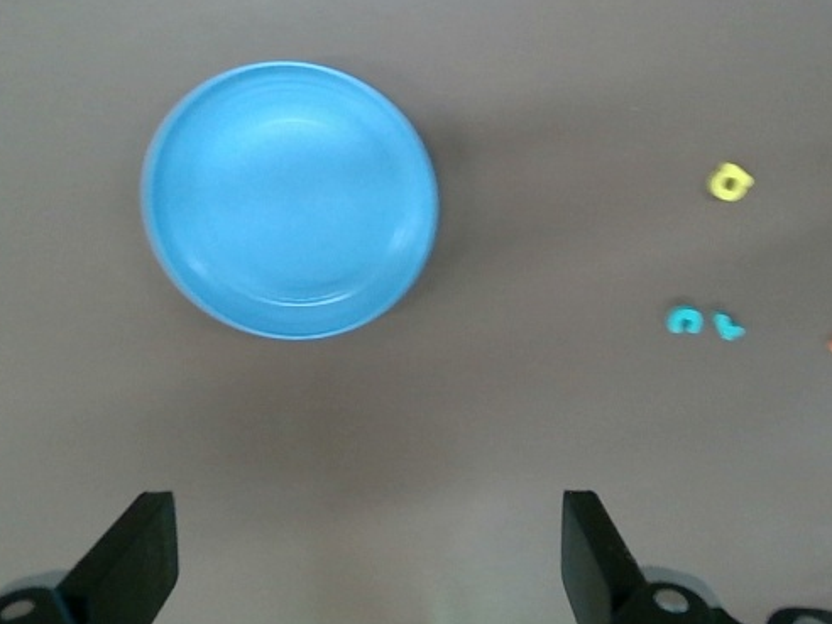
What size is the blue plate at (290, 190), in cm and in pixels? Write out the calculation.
Actual span ≈ 19.9 cm
Opposite edges: (142, 201), (437, 201)
Apparent span = 437 - 142 = 295 px
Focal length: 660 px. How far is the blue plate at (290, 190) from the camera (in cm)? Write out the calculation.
Distance = focal length × actual span / apparent span = 660 × 19.9 / 295 = 44.5 cm
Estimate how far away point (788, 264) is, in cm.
52.3
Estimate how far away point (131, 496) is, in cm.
54.8
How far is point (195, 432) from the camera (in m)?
0.531
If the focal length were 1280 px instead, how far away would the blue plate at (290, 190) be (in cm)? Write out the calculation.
Distance = focal length × actual span / apparent span = 1280 × 19.9 / 295 = 86.3 cm
